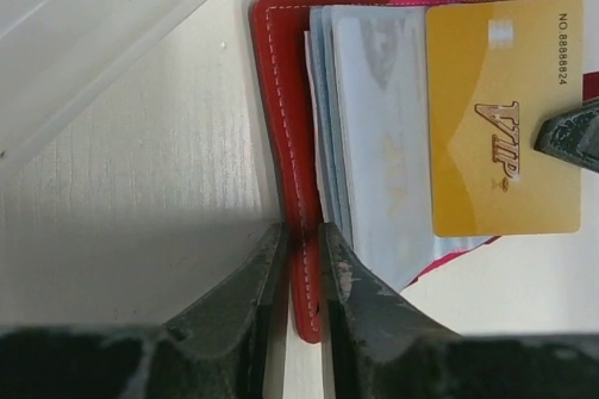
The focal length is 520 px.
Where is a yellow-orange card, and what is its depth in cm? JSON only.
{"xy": [503, 45], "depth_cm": 17.6}
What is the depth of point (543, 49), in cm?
17.7
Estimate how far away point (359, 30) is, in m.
0.149
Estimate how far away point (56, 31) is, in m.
0.109
